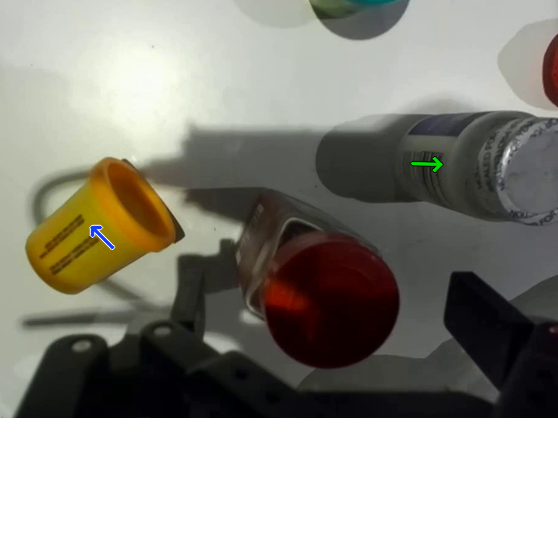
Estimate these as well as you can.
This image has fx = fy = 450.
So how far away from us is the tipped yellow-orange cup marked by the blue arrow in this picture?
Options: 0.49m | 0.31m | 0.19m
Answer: 0.19m
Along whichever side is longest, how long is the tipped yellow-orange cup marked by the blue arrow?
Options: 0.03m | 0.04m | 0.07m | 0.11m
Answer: 0.07m
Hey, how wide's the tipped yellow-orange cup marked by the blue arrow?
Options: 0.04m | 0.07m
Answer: 0.04m
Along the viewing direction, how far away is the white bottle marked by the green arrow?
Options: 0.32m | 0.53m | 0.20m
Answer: 0.20m
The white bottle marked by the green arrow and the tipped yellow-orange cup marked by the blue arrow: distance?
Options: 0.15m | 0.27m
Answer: 0.15m
